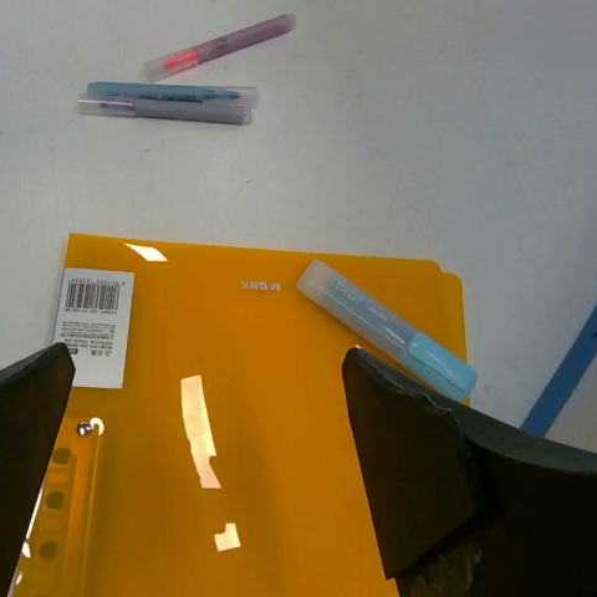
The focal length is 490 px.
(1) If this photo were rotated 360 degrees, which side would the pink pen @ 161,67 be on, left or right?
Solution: Left
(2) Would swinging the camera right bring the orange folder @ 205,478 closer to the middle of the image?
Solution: No
